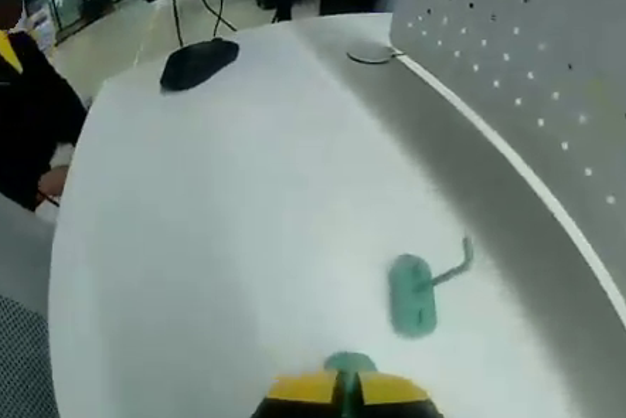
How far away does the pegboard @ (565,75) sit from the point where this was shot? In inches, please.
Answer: 5.5 inches
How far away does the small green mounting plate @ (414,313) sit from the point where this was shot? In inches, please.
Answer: 5.7 inches
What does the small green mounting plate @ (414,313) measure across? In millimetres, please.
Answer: 24 millimetres
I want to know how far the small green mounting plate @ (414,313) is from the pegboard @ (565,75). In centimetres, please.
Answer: 18.4 centimetres
